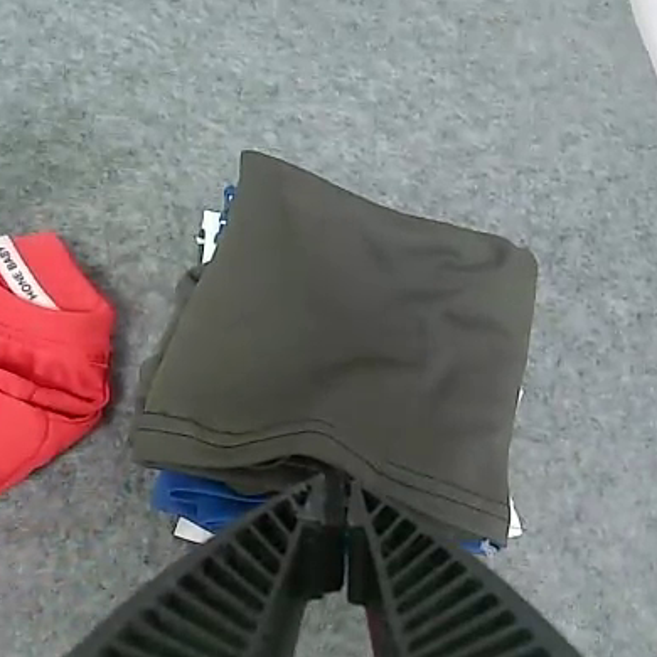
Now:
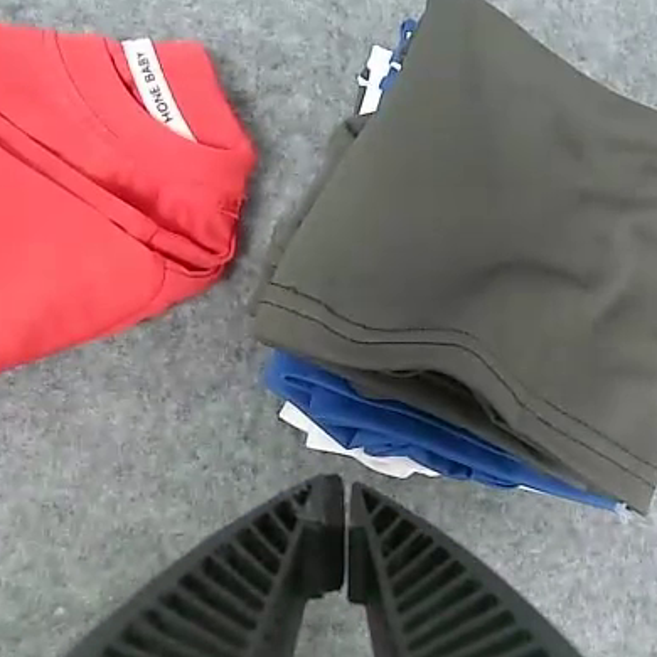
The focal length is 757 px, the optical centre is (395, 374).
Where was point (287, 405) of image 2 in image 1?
[180, 521]
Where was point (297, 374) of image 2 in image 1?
[180, 488]
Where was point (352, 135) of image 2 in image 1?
[194, 281]
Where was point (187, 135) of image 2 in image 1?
[52, 306]
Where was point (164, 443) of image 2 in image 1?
[70, 581]
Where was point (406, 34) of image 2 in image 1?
[229, 197]
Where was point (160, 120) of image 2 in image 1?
[26, 298]
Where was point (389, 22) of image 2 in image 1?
[215, 191]
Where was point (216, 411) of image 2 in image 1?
[115, 542]
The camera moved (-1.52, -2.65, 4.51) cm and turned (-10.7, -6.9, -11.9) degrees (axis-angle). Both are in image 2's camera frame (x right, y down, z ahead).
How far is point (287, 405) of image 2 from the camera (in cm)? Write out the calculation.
Same point in image 1: (180, 521)
Lens distortion: small
Without the rotation = (180, 521) rotated by (10.7, 6.9, 11.9) degrees = (267, 341)
Shift in y = 341 - 405 = -64 px
Pixels from centre = 341 - 374 = -33 px
Depth = (focal length × move down - pixels from centre × move ahead) / shift = (757 × (-2.65) - (-33) × 4.51) / (-64) = (-2006.05 - (-148.83)) / (-64) = -1857.22 / (-64) = 29.0 cm
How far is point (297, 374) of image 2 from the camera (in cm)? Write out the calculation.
Same point in image 1: (180, 488)
Lens distortion: small
Without the rotation = (180, 488) rotated by (10.7, 6.9, 11.9) degrees = (273, 310)
Shift in y = 310 - 374 = -64 px
Pixels from centre = 310 - 374 = -64 px
Depth = (focal length × move down - pixels from centre × move ahead) / shift = (757 × (-2.65) - (-64) × 4.51) / (-64) = (-2006.05 - (-288.64)) / (-64) = -1717.41 / (-64) = 26.8 cm
